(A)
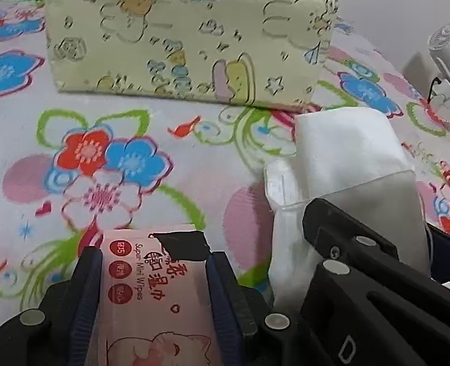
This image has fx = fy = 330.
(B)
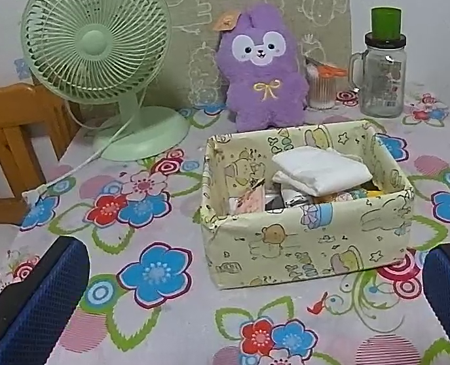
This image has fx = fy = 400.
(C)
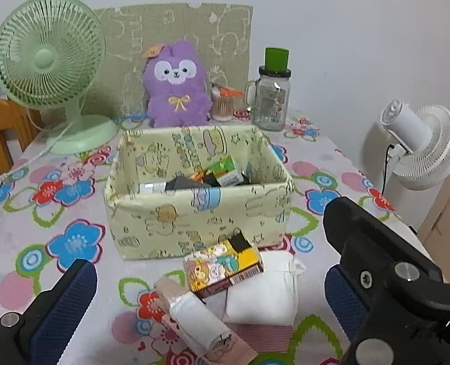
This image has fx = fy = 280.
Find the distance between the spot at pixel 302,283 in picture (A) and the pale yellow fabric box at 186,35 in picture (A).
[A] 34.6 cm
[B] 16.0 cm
B
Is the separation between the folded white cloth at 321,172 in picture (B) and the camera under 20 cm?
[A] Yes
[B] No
B
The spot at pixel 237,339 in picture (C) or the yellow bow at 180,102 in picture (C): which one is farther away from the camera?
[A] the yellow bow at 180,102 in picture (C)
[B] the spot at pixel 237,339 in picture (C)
A
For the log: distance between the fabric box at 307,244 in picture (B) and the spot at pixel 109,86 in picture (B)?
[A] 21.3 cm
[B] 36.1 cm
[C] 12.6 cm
B
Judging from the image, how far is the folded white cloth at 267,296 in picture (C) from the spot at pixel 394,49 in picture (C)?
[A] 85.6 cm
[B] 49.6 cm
A
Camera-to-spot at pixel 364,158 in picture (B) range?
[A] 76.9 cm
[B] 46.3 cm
B
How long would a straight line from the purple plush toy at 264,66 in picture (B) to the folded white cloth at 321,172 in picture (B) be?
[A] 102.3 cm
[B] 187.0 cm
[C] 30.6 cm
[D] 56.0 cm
C
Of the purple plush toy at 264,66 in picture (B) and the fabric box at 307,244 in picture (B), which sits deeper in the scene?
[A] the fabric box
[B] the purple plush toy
B
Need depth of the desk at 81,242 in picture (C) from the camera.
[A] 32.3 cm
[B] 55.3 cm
A
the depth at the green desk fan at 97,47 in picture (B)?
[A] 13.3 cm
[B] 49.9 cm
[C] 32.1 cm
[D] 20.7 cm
B
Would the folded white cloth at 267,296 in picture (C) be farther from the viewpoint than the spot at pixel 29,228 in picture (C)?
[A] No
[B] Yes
A
